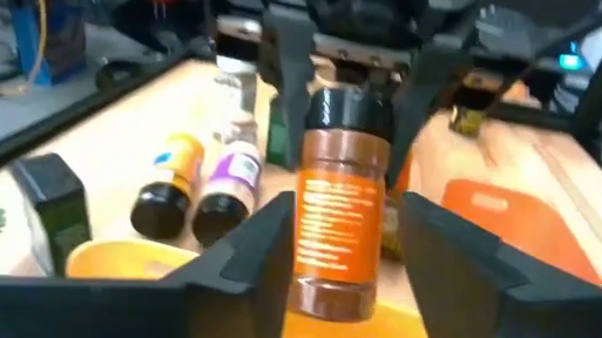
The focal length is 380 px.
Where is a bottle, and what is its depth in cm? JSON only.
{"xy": [339, 195], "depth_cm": 16.0}
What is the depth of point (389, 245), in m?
0.33
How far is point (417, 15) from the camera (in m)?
0.22
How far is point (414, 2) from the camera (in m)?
0.21
